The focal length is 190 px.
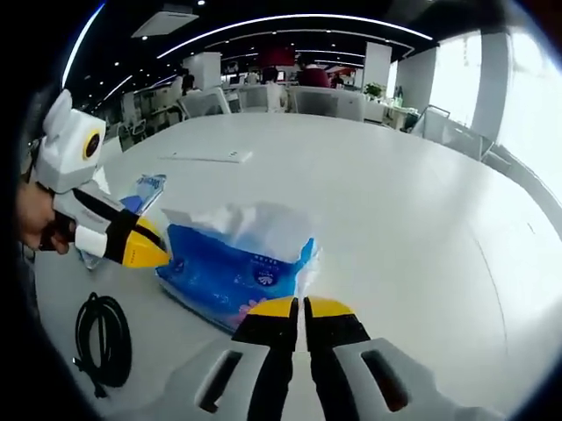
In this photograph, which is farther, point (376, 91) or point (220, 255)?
point (376, 91)

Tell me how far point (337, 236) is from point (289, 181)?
14.5 centimetres

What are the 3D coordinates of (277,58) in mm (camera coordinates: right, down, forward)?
(-361, -2859, 2508)

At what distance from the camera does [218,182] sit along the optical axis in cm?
31.8

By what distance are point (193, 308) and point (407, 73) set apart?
537.9 cm

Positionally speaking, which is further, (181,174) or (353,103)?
(353,103)

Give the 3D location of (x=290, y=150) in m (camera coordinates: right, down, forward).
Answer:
(-0.016, -0.158, 0.444)

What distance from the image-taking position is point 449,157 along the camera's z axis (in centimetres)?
60.9

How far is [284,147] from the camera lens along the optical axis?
45.8 cm

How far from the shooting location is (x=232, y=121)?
2.429ft

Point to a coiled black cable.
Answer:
(104, 337)

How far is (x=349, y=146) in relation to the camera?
49.7 centimetres

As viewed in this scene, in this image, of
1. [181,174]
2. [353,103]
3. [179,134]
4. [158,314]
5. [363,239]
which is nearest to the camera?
[158,314]

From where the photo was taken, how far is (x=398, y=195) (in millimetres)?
314

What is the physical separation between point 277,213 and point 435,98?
4039 millimetres

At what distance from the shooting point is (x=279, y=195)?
29.2 cm

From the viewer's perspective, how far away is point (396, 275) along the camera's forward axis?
184mm

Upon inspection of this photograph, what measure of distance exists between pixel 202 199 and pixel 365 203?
0.266m

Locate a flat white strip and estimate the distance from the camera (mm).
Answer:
(206, 157), 410 mm
